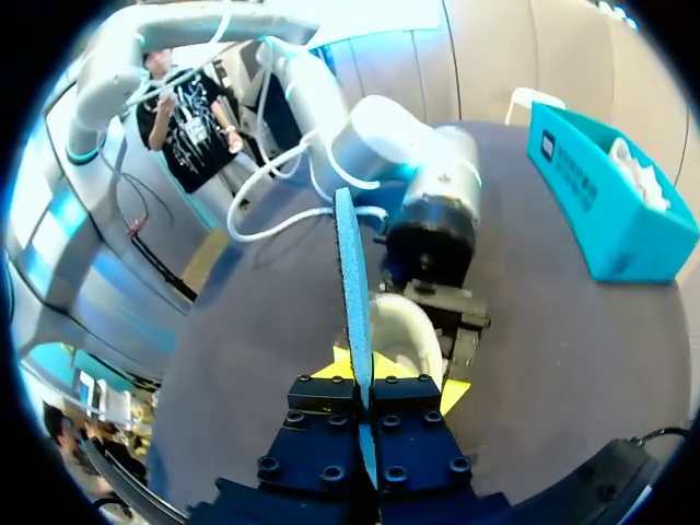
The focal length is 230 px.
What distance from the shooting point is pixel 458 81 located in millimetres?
1162

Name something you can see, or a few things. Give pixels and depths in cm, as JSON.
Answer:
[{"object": "insole", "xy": [352, 275], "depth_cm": 9.7}]

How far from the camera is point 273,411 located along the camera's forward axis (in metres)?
0.206

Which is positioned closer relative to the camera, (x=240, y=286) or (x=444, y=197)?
(x=444, y=197)

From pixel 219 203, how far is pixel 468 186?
122.1 centimetres

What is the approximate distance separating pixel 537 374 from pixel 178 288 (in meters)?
1.329

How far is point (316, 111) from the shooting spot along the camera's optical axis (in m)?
0.295

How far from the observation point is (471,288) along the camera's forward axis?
24.8 centimetres

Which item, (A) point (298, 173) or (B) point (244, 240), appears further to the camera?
(A) point (298, 173)

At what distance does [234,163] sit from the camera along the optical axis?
1.017 metres

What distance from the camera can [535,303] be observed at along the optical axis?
0.700 ft

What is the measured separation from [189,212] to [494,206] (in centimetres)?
244.4

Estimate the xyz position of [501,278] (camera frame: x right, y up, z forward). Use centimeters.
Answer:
(16.6, -1.1, 24.5)

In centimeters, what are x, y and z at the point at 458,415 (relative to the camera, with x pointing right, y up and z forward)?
(8.8, -13.7, 17.1)

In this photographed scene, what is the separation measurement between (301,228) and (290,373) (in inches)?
9.63

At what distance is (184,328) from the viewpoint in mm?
306

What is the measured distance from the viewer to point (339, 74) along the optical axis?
140.4cm

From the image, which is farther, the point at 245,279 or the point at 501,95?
the point at 501,95
